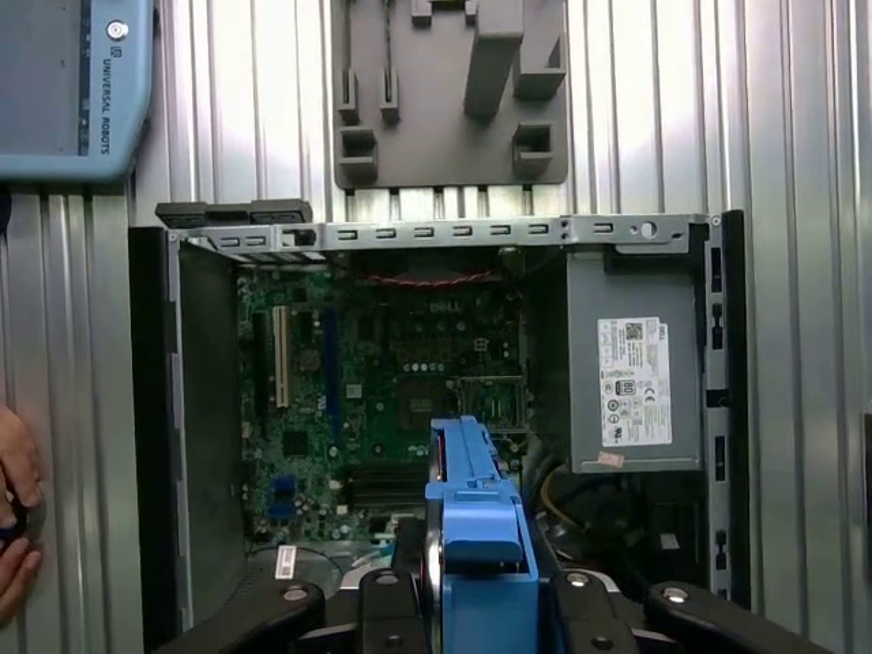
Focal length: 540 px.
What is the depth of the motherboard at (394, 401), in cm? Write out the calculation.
Physical size ~ 24.6 cm
Endpoints: (243, 405), (527, 399)
Size in the image = sqrt((527 - 243)**2 + (405 - 399)**2) = 284 px
Distance = focal length * physical size / size in the image = 540 * 24.6 / 284 = 46.8 cm
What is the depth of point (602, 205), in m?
0.484
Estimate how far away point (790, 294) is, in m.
0.485
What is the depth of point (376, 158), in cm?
47.2
